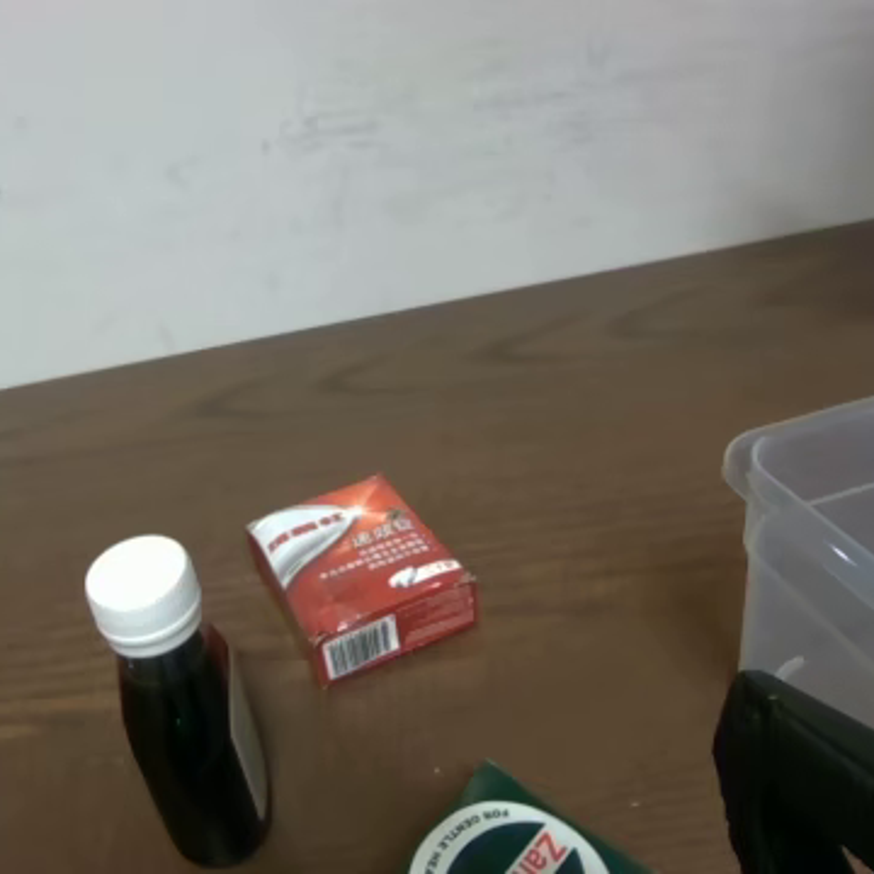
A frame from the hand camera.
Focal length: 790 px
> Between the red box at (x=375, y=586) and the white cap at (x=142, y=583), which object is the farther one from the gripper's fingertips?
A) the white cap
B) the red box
B
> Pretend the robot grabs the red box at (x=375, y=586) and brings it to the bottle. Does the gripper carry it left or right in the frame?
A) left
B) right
A
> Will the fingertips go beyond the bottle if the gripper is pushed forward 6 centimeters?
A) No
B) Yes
A
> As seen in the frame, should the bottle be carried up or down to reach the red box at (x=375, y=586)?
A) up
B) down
A
